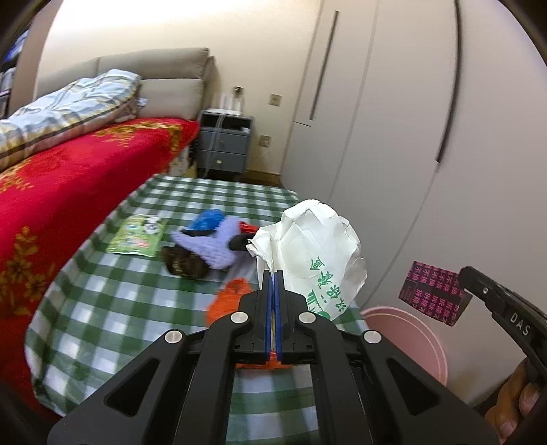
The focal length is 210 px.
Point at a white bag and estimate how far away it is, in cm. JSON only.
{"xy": [318, 246], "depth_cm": 16.2}
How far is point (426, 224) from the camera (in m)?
0.388
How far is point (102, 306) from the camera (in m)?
0.200
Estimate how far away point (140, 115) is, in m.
0.976
